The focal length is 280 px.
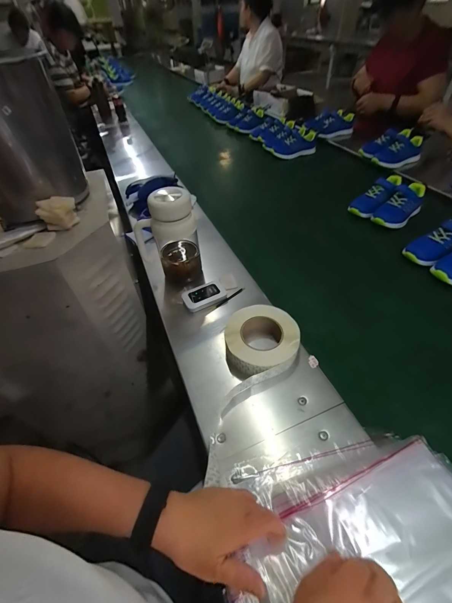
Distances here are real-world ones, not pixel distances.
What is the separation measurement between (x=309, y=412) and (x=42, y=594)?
388 mm

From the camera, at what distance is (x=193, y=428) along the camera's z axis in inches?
20.60

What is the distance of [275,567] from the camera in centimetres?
31.8

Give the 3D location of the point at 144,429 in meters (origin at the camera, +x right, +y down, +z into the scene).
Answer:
(-0.305, 0.480, 1.031)

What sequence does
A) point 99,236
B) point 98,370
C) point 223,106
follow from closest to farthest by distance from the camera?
1. point 99,236
2. point 98,370
3. point 223,106

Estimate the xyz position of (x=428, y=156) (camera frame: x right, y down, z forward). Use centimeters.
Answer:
(93.1, -66.4, 126.6)

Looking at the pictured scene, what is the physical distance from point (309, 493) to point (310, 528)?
0.035 metres

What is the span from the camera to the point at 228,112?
164.1 centimetres

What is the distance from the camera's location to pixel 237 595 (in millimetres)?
310

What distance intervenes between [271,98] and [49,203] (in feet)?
5.162

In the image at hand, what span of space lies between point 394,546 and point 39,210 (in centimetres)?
74.5

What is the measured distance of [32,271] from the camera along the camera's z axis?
1.595 ft

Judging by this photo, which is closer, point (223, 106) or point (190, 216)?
point (190, 216)

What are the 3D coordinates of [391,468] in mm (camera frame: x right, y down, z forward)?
(228, 231, 381)

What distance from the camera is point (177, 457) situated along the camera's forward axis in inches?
20.09

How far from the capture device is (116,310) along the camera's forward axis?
0.670 metres

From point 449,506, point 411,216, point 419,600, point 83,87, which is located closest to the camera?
point 419,600

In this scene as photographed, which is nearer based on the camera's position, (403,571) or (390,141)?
(403,571)

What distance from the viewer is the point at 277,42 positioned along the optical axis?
172.0cm

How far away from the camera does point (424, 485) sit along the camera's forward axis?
1.195 feet

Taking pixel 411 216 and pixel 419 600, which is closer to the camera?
pixel 419 600

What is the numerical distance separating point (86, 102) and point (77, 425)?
2350 millimetres

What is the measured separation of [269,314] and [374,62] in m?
1.557
